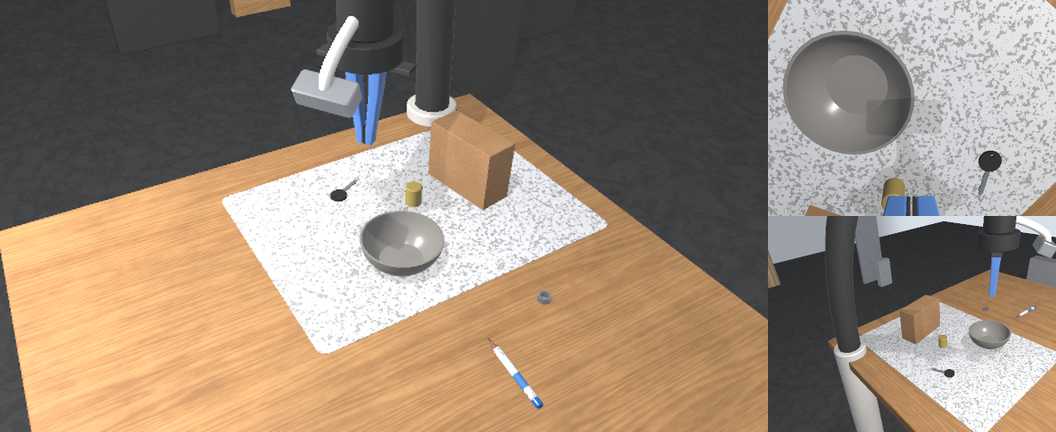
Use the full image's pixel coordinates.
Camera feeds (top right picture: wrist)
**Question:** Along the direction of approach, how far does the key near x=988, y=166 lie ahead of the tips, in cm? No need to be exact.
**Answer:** 17 centimeters

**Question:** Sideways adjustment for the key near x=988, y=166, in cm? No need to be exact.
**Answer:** right 9 centimeters

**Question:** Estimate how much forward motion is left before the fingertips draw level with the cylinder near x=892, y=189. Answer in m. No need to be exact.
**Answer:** 0.15 meters

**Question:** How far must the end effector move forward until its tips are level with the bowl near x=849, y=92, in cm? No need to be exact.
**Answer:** 17 centimeters

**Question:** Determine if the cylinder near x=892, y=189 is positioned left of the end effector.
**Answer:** yes

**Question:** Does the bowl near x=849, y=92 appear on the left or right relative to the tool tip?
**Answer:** left

